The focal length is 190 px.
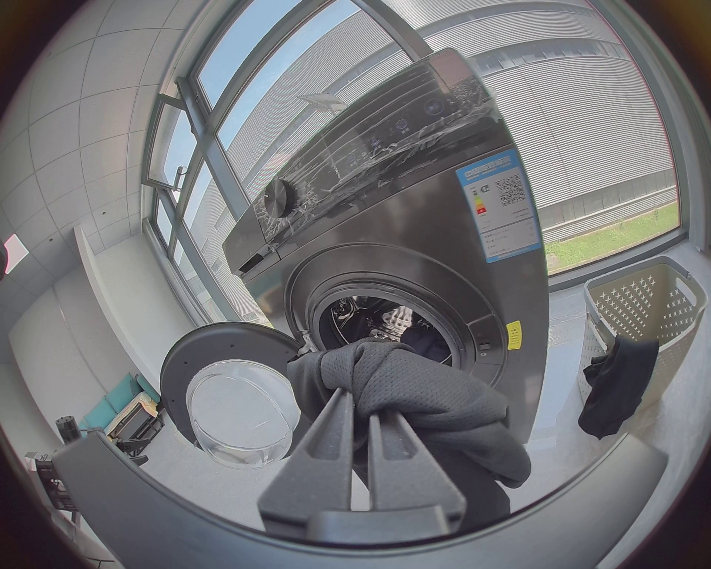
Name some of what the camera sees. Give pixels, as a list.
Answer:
- laundry basket (646, 297)

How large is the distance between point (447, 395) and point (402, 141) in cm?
21.4

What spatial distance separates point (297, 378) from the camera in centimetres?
11.1

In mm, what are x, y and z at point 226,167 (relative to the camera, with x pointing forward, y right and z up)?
(1208, -1029, 926)

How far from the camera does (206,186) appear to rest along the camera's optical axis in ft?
4.726

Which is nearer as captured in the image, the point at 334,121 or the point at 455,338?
the point at 334,121

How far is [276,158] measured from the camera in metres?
1.081

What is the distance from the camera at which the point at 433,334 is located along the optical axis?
1.603ft

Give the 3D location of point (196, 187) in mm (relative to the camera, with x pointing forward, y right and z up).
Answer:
(1526, -1674, 1016)

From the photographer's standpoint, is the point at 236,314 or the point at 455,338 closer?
the point at 455,338

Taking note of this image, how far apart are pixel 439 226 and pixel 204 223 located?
2.413m

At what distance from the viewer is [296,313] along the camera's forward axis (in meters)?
0.431

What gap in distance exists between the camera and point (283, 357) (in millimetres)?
424

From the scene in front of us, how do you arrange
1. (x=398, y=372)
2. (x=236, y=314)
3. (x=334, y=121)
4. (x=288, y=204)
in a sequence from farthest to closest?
(x=236, y=314) > (x=288, y=204) > (x=334, y=121) > (x=398, y=372)

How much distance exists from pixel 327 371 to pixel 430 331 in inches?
18.73

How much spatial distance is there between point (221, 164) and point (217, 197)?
348 millimetres

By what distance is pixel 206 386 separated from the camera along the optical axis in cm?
35.1

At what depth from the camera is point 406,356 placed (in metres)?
0.087
